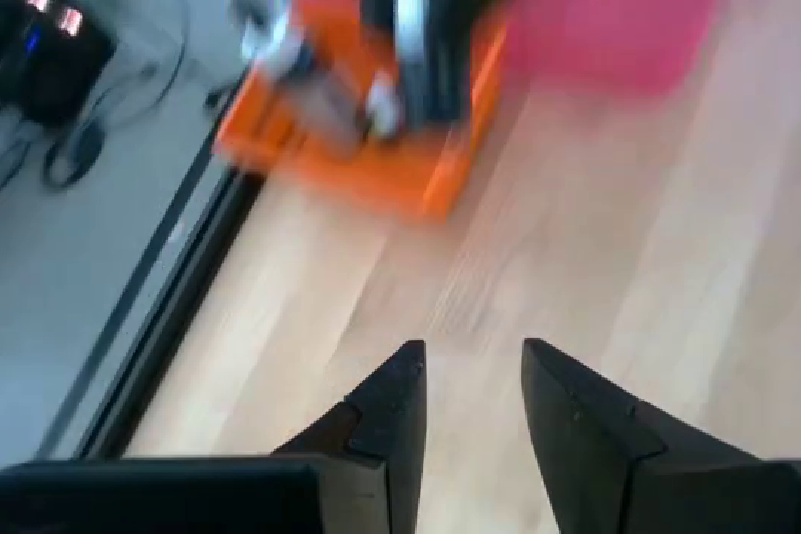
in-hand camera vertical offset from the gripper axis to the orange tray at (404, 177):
8mm up
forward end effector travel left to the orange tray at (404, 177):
210mm
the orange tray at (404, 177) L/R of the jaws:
Left
